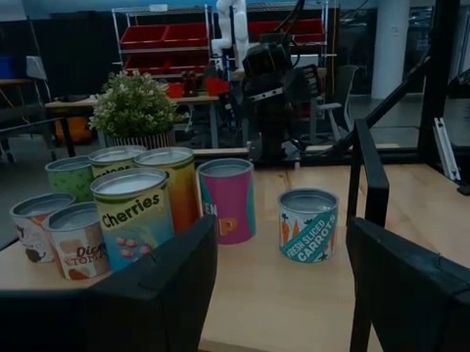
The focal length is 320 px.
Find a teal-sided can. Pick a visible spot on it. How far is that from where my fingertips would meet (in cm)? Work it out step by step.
Where the fingertips would meet: at (290, 234), depth ≈ 11.0 cm
Teal-sided can: at (131, 191), depth ≈ 27.1 cm
Forward = object depth - fingertip depth = 27.1 - 11.0 = 16.1 cm
Right of the fingertips ≈ -12.0 cm
Down from the fingertips ≈ -0.9 cm
Straight-line distance = √(forward² + right² + down²) = √(16.1² + (-12.0)² + (-0.9)²) = 20.1 cm
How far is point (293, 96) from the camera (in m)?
0.521
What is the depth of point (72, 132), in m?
3.861
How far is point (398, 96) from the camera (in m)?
0.708
